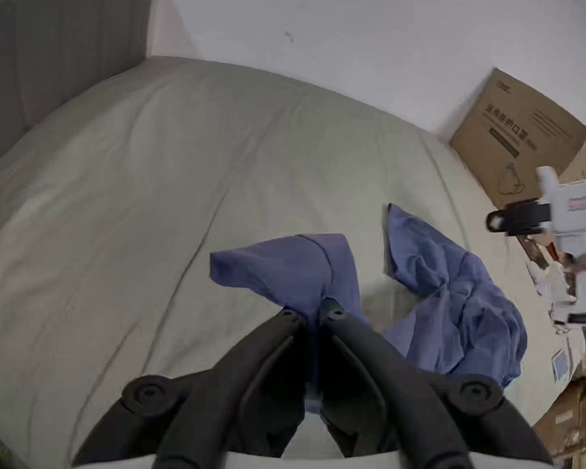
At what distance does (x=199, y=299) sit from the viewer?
0.221 metres

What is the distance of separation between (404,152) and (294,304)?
66.3cm

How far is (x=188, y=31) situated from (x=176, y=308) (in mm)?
1004

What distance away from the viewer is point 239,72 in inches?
26.38

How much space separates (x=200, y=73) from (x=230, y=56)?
0.732ft

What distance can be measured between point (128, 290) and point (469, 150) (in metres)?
1.264

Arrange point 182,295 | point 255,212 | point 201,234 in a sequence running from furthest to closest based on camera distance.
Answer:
point 255,212 → point 201,234 → point 182,295

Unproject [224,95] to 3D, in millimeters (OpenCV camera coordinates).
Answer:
(-189, -359, 516)

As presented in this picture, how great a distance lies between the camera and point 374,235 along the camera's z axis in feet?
1.143

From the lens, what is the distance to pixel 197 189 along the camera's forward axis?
30.5 cm

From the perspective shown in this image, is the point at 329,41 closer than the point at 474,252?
No

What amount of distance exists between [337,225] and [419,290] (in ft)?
0.521

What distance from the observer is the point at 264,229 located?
0.298 metres

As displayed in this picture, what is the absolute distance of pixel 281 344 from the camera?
81mm

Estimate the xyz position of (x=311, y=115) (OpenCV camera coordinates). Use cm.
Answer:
(4.7, -32.2, 56.7)

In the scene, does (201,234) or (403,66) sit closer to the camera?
(201,234)

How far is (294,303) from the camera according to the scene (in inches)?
4.42

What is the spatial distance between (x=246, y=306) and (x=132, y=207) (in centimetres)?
19.4

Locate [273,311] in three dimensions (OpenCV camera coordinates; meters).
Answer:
(-0.022, 0.082, 0.237)

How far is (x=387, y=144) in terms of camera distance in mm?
598

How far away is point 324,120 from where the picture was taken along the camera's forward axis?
1.866 feet

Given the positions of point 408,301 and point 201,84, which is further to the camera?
point 201,84

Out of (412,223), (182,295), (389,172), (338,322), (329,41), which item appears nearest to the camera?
(338,322)
